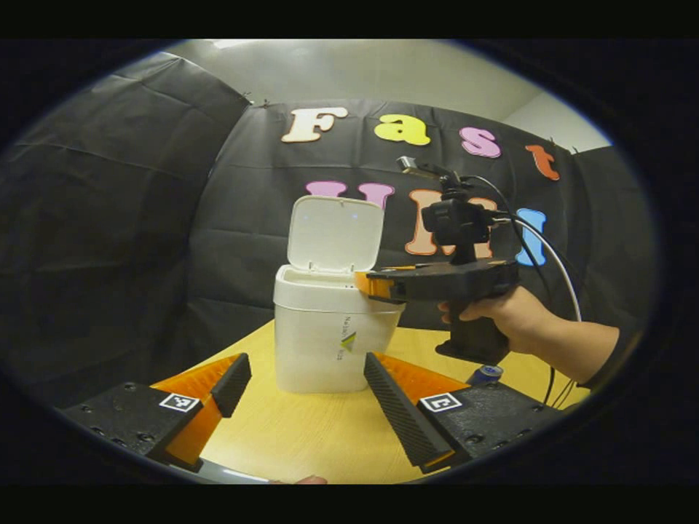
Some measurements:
Between the yellow wooden table located at (x=296, y=437) and the blue pop can located at (x=486, y=372), the lens is nearest to the yellow wooden table.
Looking through the camera, the white desktop bin located at (x=322, y=338) is about 13 inches away.
The depth of the point at (x=443, y=261) exceeds that of the point at (x=303, y=262) by 12 inches.
The point at (x=145, y=372) sits 21 inches from the camera.
Straight-line distance, the white desktop bin located at (x=322, y=338) to the yellow wooden table located at (x=296, y=437): 8 inches.
